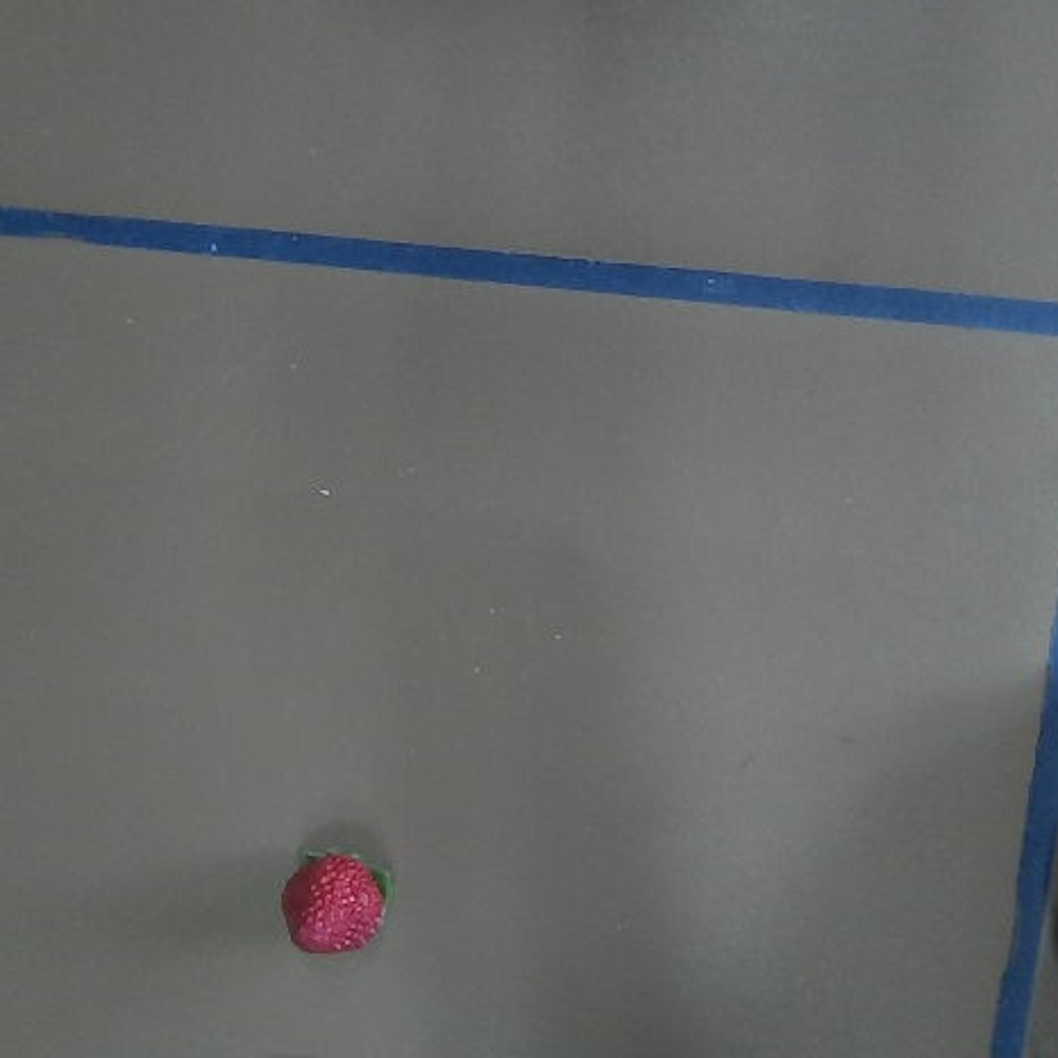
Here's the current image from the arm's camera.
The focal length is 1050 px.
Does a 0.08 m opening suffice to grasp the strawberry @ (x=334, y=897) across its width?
yep
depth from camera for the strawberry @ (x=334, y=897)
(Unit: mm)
331 mm
